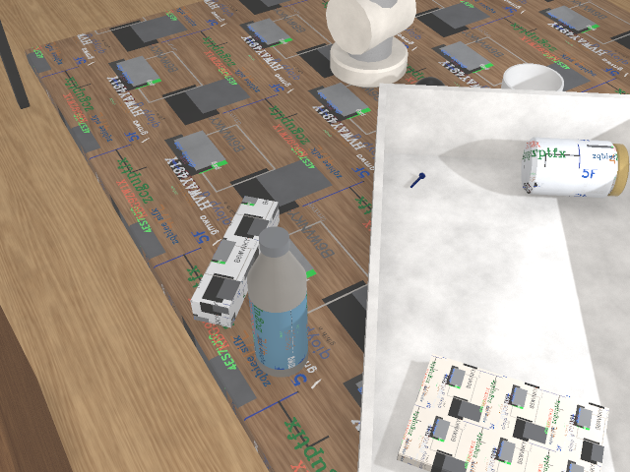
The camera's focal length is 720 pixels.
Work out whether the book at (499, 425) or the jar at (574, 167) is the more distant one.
jar

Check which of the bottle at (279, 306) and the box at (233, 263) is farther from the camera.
box

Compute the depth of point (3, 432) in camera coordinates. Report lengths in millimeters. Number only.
782

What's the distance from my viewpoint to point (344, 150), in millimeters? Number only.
1105

